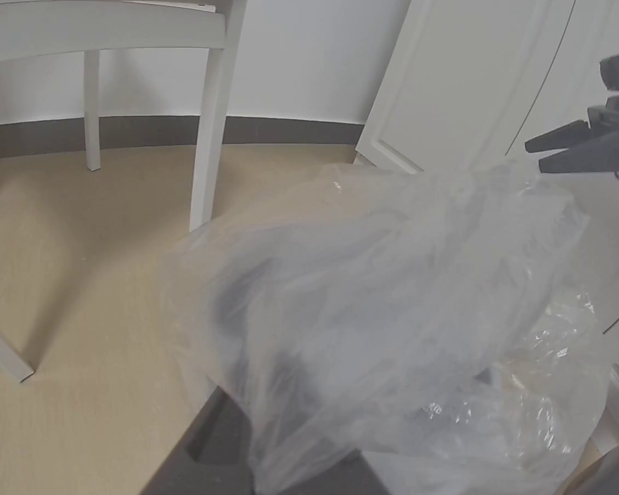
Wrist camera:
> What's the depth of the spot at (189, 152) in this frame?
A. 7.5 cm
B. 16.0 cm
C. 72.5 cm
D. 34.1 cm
C
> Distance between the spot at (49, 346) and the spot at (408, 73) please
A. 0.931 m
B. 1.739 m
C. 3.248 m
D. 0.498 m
A
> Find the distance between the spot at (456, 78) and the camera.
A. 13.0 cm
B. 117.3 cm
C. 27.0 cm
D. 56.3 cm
D
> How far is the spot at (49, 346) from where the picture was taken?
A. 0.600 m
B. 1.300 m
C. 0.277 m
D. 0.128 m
C
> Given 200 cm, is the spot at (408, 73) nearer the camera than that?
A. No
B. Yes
B
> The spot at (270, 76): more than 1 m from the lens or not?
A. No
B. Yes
A
